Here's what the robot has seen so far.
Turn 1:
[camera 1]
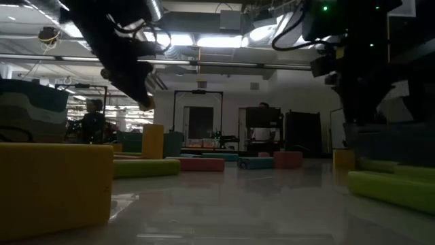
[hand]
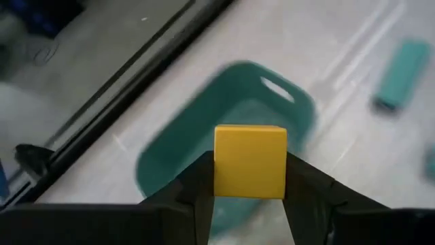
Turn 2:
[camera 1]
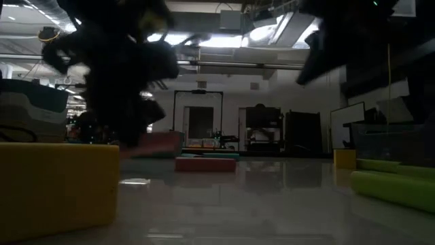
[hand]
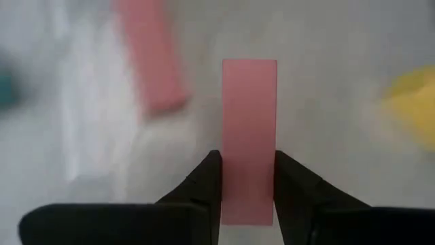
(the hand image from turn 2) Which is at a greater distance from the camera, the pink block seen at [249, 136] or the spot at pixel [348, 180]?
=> spot at pixel [348, 180]
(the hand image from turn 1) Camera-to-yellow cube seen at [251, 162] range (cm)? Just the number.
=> 9.0
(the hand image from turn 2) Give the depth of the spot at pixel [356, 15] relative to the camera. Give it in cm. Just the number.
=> 19.1
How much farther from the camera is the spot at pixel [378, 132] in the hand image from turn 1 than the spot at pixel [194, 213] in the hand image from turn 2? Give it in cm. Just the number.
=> 16.2
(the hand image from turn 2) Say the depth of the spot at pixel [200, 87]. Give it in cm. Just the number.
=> 14.0
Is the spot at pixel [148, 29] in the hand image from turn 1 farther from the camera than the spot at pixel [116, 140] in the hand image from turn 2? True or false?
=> True.
